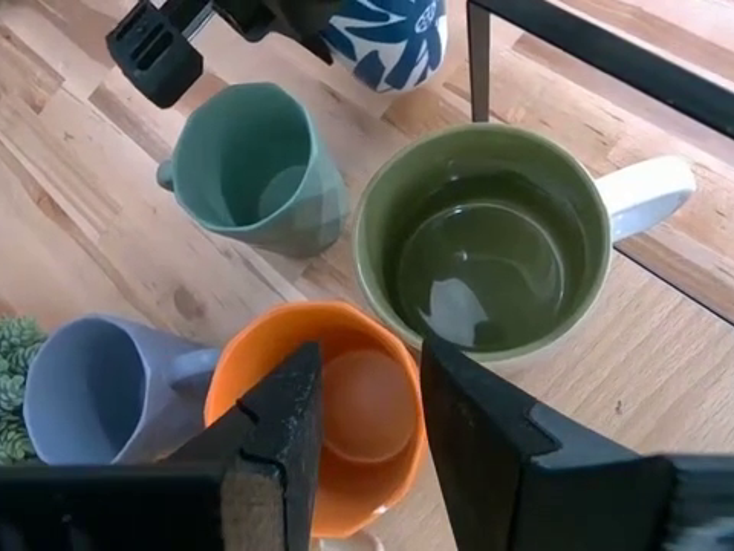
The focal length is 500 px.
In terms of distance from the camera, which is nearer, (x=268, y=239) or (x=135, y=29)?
(x=135, y=29)

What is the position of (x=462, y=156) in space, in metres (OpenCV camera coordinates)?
(0.042, -0.052, 0.223)

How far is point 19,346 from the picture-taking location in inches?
11.68

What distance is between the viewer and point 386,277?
25.1cm

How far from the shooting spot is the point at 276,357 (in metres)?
0.223

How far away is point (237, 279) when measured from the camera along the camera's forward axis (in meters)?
0.365

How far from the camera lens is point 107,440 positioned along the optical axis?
0.306 m

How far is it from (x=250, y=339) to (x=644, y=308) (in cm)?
19.3

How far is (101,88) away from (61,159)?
76 millimetres

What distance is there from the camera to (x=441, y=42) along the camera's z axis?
317 mm

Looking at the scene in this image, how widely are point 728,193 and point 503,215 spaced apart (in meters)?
0.137

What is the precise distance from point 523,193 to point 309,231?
4.90 inches

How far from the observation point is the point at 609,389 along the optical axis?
25.3 cm

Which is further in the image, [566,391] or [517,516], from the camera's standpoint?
[566,391]

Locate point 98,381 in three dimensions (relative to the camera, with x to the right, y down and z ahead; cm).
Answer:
(-18.0, 7.1, 31.8)

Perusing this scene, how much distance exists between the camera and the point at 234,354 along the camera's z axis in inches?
7.91

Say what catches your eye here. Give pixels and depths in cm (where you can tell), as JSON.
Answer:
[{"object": "blue-grey mug", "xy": [103, 394], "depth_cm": 32.2}, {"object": "olive green mug", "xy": [488, 244], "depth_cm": 28.3}, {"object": "orange mug", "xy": [326, 401]}]

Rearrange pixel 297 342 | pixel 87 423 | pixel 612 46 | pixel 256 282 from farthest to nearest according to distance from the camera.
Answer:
1. pixel 256 282
2. pixel 87 423
3. pixel 297 342
4. pixel 612 46
